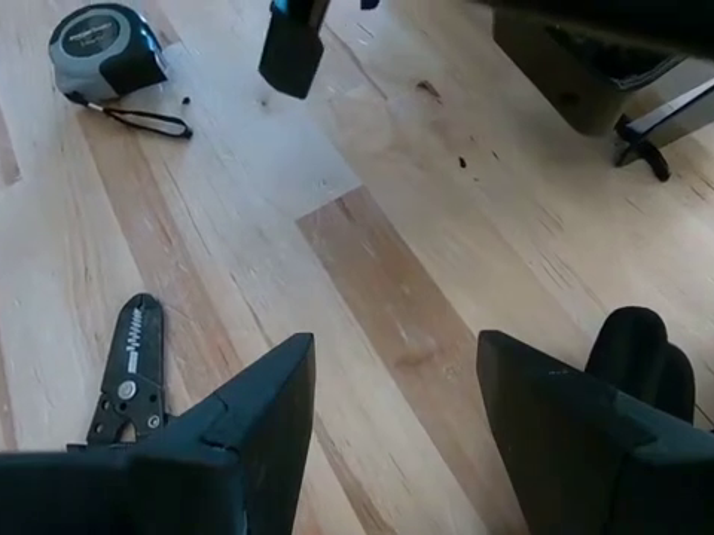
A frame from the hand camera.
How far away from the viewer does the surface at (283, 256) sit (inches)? about 10.1 in
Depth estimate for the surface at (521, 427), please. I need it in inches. about 3.3 in
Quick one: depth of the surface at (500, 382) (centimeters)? about 9.3 cm
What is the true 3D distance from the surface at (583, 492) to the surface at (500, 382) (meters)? about 0.028 m
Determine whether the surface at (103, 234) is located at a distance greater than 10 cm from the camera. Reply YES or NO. YES
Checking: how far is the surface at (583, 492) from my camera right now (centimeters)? about 6.7 cm
